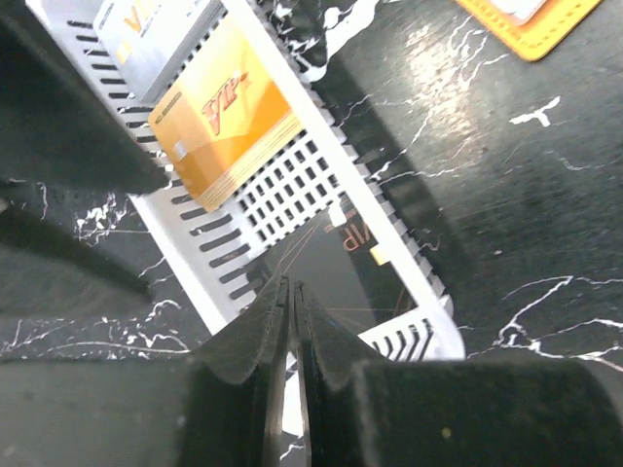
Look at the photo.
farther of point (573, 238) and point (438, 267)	Point (438, 267).
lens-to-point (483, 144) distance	6.5 inches.
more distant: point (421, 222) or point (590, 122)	Point (421, 222).
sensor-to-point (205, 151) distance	8.3 inches.
